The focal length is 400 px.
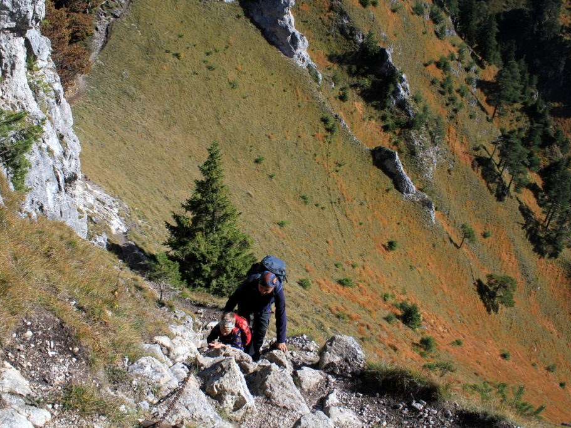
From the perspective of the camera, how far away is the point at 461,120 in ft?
256

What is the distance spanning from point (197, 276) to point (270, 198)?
2590 centimetres

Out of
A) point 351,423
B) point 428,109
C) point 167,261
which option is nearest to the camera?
point 351,423

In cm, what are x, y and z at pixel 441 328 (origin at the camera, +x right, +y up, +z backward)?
(1809, -1330, -4677)

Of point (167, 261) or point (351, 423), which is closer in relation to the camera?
point (351, 423)

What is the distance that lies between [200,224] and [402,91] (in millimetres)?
55480

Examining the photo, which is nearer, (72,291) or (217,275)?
(72,291)

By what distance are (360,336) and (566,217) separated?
215 feet

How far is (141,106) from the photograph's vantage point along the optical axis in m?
40.8

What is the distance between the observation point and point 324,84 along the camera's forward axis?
6145 cm

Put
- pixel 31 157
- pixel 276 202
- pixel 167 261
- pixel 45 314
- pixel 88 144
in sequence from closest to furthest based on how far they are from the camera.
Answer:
1. pixel 45 314
2. pixel 31 157
3. pixel 167 261
4. pixel 88 144
5. pixel 276 202

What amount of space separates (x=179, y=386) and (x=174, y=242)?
1497cm

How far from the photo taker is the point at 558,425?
7.83 meters

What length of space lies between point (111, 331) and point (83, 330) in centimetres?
66

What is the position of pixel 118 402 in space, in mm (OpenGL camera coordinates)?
(-1906, -2149, -4502)

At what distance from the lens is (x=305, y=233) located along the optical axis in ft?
145

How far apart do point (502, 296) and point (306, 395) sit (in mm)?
60532

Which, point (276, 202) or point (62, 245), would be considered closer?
point (62, 245)

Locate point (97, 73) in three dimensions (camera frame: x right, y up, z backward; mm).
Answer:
(-19046, 14283, -39983)

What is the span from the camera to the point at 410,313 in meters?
42.3

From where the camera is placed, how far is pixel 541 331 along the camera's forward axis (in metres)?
63.1

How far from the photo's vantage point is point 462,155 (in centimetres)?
7268

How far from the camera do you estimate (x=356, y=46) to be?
66.7 m
